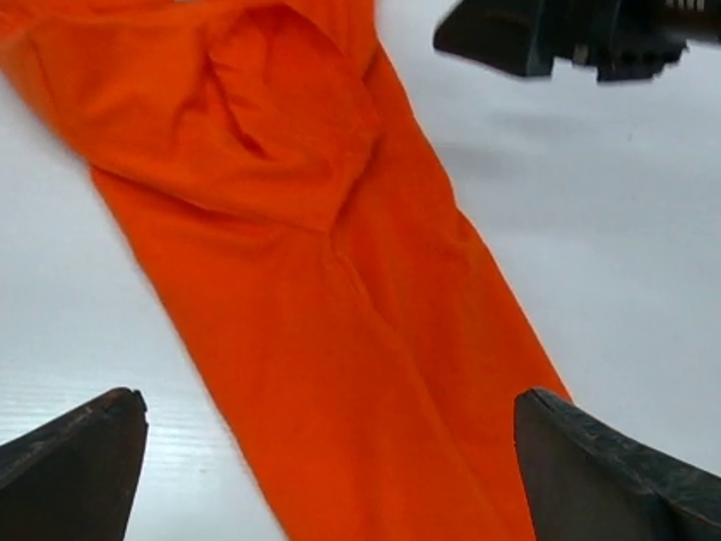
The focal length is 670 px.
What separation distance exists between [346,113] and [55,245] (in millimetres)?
201

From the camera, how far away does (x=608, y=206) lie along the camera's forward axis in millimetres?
484

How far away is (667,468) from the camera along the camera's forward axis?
9.4cm

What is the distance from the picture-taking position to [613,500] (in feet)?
0.305

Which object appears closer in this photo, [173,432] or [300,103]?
[173,432]

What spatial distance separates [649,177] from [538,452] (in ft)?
1.386

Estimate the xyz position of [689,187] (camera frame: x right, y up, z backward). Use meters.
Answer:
(0.246, 0.061, -0.506)

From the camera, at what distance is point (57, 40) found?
15.03 inches

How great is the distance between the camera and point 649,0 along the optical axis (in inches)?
11.30

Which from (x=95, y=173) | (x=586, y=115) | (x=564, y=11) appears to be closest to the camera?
(x=564, y=11)

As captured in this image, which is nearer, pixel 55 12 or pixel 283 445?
pixel 283 445

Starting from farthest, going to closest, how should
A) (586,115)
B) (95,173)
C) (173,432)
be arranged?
(586,115), (95,173), (173,432)

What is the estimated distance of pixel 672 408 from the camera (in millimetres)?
440

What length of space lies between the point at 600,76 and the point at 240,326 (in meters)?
0.231

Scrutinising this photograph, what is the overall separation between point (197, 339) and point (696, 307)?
1.123 ft

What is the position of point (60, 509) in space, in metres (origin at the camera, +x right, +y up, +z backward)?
(-0.048, -0.039, -0.105)

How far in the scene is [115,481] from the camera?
12.9cm

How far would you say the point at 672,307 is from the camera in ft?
1.531

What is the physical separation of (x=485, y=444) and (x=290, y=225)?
179mm

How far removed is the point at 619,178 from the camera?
49.4 cm

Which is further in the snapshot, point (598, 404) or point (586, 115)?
point (586, 115)

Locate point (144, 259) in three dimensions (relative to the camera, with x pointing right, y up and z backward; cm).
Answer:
(-12.7, 0.6, -39.5)

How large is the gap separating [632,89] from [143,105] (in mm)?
361
